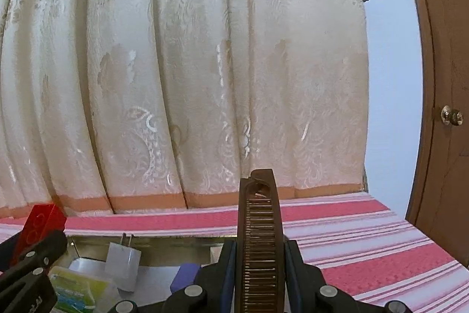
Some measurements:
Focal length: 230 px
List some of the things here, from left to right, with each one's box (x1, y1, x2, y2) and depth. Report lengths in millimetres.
1. white power adapter: [105, 243, 141, 292], 206 mm
2. purple block: [170, 263, 201, 293], 193 mm

